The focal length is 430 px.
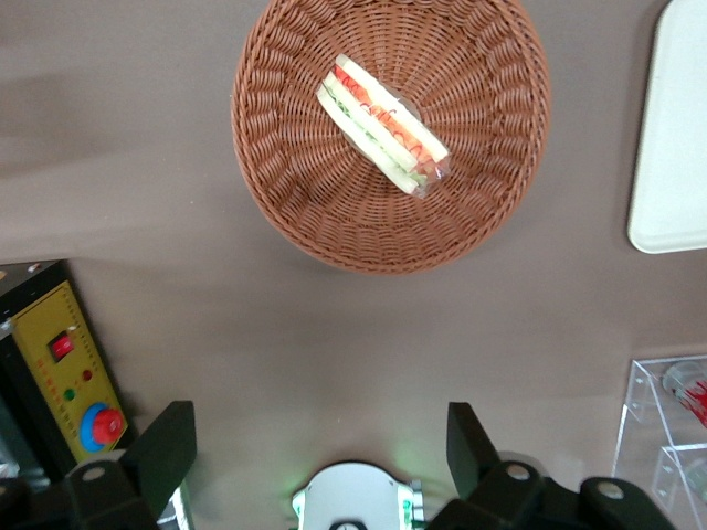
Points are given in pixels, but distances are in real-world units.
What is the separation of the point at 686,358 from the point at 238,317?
0.58 metres

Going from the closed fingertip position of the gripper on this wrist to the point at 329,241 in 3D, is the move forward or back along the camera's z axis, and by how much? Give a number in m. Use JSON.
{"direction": "forward", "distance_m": 0.293}

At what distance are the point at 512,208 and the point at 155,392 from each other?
0.52 m

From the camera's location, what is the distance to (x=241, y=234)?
0.49 m

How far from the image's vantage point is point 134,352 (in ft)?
1.85

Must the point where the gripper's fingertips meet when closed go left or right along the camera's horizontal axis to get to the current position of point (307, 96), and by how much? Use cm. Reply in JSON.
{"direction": "left", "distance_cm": 3.6}

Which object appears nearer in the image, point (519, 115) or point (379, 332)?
point (519, 115)

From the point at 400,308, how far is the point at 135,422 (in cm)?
41.7

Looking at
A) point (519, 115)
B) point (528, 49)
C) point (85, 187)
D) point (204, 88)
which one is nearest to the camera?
point (528, 49)

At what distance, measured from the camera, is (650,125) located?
43.8cm

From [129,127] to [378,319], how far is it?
35.2 centimetres

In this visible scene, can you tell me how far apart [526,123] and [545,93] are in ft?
0.10

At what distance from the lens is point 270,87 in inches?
16.02

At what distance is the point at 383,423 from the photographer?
23.89 inches

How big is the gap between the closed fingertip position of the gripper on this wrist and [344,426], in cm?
47.8

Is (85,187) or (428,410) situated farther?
(428,410)

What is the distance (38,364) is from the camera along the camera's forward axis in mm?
448

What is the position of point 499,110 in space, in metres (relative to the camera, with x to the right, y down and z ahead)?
(0.142, -0.159, 0.423)

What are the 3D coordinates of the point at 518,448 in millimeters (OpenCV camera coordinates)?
(238, 261, 625)

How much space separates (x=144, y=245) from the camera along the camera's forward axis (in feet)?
1.65

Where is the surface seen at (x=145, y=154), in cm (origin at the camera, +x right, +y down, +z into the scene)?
(-22.8, -12.6, 45.9)

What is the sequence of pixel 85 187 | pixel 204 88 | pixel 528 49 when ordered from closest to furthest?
1. pixel 528 49
2. pixel 204 88
3. pixel 85 187

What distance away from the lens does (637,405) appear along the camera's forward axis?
585 mm

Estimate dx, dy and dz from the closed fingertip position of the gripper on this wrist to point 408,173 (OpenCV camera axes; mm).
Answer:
(53, -129, 177)

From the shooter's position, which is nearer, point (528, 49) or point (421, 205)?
point (528, 49)

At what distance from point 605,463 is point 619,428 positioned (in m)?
0.07

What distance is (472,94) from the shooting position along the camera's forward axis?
1.370ft
